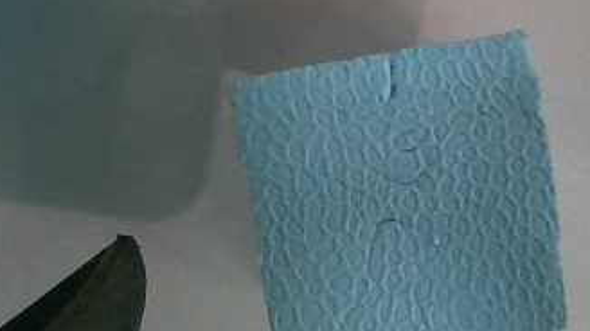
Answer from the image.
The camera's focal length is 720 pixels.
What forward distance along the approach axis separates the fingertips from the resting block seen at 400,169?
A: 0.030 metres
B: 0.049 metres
A: 0.030 metres
